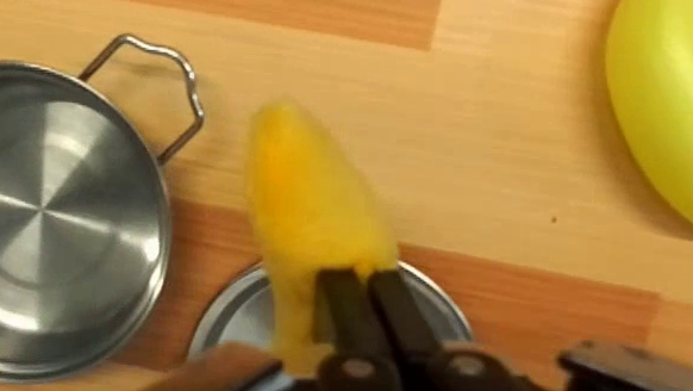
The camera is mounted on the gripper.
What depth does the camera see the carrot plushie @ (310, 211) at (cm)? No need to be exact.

Roughly 18 cm.

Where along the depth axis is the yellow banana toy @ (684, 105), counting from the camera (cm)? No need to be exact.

It's 26 cm away.

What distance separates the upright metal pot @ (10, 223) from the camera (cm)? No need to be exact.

29 cm from the camera.

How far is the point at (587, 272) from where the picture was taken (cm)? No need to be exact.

29 cm.

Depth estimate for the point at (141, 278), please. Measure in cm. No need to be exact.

I'd say 28 cm.

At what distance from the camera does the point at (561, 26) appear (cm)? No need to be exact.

The camera is 28 cm from the point at (561, 26).

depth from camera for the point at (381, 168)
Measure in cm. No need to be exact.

Roughly 29 cm.

